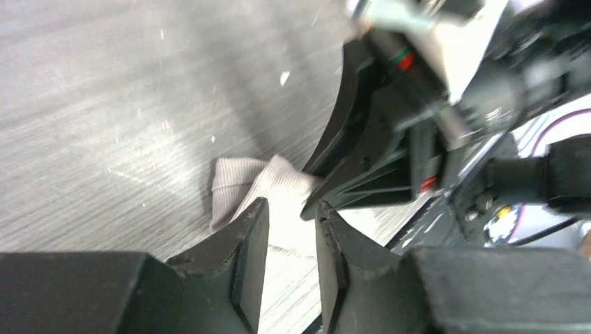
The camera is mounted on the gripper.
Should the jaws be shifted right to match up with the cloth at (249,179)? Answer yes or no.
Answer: No.
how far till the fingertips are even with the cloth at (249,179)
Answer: 5.0 cm more.
